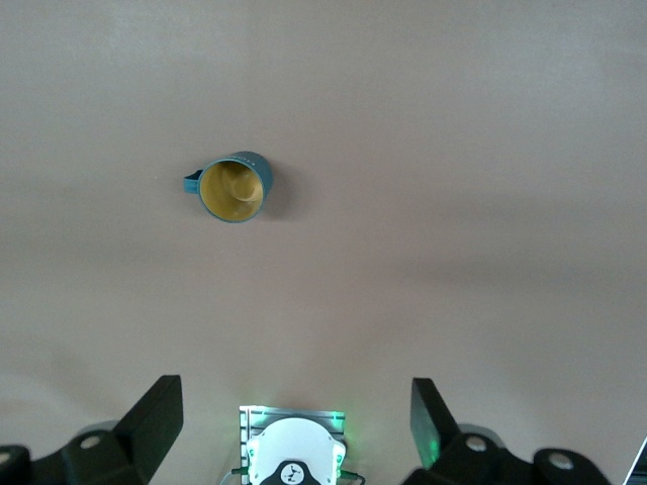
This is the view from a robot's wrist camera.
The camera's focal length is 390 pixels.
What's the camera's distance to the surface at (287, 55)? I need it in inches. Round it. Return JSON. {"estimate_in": 20}
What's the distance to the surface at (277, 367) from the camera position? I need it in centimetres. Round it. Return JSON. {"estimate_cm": 69}
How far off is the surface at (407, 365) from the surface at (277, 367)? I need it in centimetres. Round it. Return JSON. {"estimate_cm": 23}
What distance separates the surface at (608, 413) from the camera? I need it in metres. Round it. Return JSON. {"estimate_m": 0.71}
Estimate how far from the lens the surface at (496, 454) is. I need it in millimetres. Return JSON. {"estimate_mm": 100}
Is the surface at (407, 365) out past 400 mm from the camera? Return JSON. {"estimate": true}
